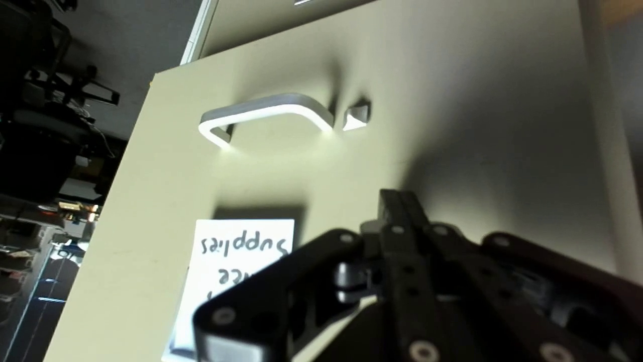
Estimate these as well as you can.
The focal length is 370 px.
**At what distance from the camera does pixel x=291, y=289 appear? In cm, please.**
About 9.6 cm.

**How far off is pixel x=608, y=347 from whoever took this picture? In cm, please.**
About 9.1 cm.

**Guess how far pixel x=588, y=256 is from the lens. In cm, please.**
About 15.7 cm.

